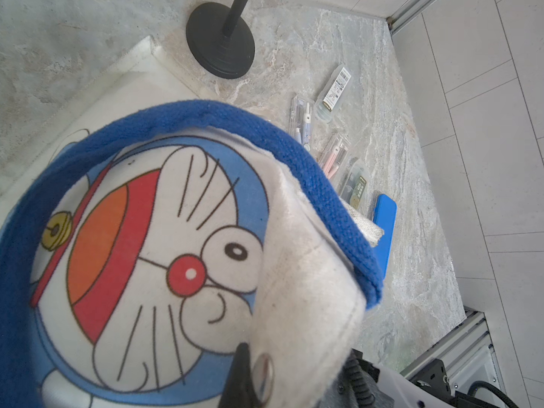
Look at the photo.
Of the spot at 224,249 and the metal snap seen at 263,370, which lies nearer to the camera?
Looks like the metal snap seen at 263,370.
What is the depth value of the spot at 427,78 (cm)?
Roughly 64.7 centimetres from the viewpoint.
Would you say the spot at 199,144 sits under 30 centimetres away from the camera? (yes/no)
yes
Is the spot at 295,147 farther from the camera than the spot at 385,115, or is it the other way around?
It's the spot at 385,115.
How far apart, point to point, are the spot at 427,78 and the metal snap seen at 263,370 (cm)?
I get 75.5 centimetres.
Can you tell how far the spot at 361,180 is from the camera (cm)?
50.2 centimetres, roughly.
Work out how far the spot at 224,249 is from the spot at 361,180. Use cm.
The distance is about 42.6 centimetres.
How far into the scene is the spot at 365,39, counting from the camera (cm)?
60.1 centimetres.
